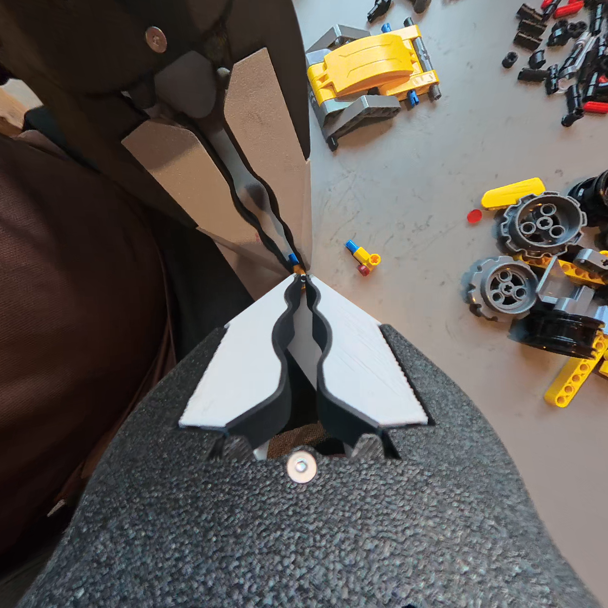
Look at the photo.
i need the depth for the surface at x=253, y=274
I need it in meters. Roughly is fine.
Roughly 0.17 meters.
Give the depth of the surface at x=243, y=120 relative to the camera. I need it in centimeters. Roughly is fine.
Roughly 10 centimeters.
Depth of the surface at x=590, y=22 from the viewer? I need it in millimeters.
Roughly 165 millimeters.
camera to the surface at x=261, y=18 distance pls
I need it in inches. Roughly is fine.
Roughly 3 inches.
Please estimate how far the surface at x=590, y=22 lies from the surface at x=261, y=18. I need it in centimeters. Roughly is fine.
Roughly 23 centimeters.
